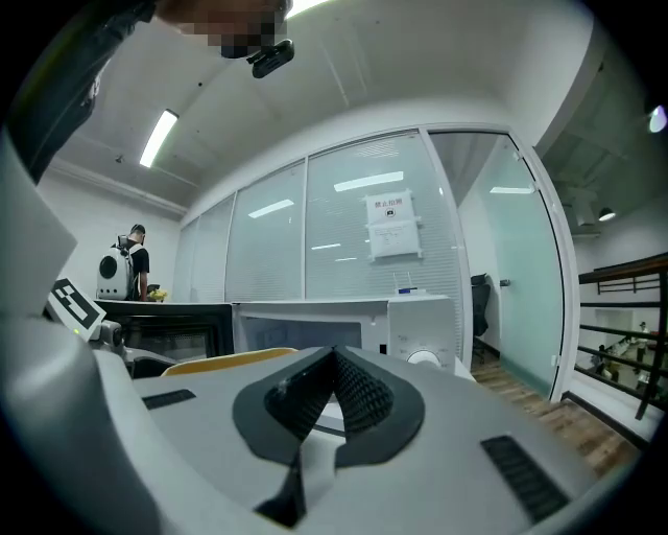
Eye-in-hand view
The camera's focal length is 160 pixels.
### Find out if the surface at (x=241, y=183) is farther than 0.7 metres from the camera
A: No
B: Yes
B

### Going by depth from the camera, is the surface at (x=442, y=326) the nearer one relative to the surface at (x=288, y=262)?
A: No
B: Yes
B

### what is distance of the surface at (x=231, y=283) to the camera
A: 2.40 metres
B: 1.53 metres
B

